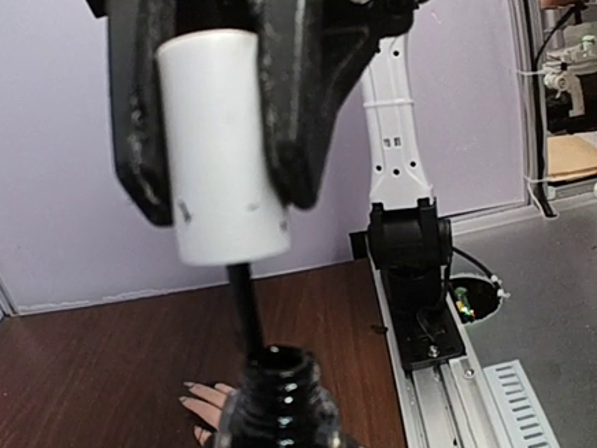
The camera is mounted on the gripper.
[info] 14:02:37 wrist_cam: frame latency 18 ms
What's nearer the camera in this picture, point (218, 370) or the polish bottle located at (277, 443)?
the polish bottle located at (277, 443)
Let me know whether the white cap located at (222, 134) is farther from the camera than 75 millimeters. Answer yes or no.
no
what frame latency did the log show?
the log shows a frame latency of 18 ms.
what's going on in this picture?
a black gripper is holding a white cap with a dark stem over the open neck of a dark bottle, with a white and black robot arm and some fingertips in the background.
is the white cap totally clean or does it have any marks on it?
it has a few small dark scuff marks near its lower edge.
